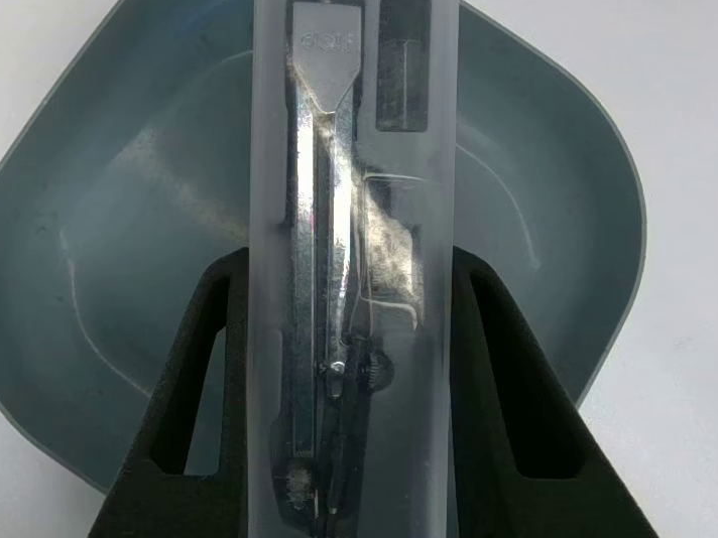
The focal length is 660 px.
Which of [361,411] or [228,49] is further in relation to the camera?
[228,49]

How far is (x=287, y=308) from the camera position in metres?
0.107

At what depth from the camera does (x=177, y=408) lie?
0.087 m

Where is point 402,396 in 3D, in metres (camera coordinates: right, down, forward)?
(0.007, 0.021, 0.108)

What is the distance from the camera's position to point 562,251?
16.6cm

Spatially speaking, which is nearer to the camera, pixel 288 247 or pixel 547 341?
pixel 288 247

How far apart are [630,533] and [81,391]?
0.116m

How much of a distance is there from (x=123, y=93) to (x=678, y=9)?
0.151 m

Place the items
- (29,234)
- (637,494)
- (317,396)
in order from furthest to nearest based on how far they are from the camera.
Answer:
1. (637,494)
2. (29,234)
3. (317,396)

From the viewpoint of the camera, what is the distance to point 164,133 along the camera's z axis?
0.158 meters

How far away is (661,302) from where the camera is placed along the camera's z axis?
17.8 cm

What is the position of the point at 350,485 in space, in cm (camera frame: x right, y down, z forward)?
(-0.2, 3.6, 10.6)

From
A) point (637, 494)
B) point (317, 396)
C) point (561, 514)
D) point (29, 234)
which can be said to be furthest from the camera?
point (637, 494)

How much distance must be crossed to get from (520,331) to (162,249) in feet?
0.300

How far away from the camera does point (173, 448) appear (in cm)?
8.5

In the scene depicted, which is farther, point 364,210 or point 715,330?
point 715,330

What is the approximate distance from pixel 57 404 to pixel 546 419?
10.3cm

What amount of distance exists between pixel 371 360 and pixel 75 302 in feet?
0.265

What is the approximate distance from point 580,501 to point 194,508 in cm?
4.3

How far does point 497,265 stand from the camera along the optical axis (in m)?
0.166

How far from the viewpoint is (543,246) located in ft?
0.548

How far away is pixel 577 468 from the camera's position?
81mm

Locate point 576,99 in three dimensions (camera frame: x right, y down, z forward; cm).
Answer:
(4.9, -3.8, 15.7)
